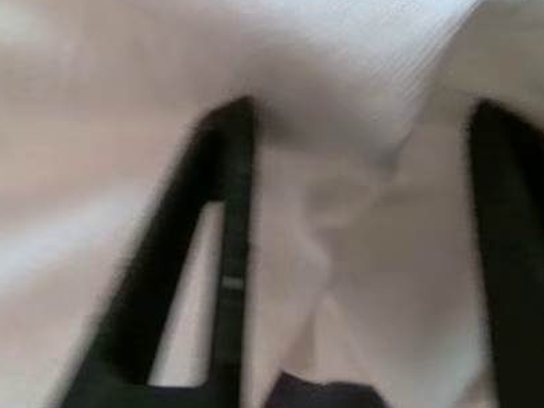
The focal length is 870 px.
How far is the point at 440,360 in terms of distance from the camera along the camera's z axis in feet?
0.41

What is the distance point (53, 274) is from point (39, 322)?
1.0 cm

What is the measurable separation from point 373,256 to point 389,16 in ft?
0.13

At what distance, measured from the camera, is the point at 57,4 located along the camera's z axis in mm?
125

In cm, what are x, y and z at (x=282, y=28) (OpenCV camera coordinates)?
(0.1, -2.2, 10.7)

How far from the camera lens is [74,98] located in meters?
0.13

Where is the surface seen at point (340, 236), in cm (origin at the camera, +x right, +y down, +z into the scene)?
(1.0, 0.5, 12.5)

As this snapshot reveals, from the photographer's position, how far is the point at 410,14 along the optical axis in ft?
0.33

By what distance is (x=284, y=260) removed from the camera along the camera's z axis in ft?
0.42

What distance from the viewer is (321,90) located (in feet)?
0.36

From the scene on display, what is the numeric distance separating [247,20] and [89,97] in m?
0.04

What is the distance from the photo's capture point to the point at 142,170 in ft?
0.46

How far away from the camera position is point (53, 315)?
0.15m

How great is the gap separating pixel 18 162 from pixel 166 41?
0.04m

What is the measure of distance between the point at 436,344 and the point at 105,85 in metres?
0.06

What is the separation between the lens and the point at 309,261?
12.8 cm

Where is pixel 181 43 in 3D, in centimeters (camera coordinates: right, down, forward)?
(-1.2, -2.2, 11.9)
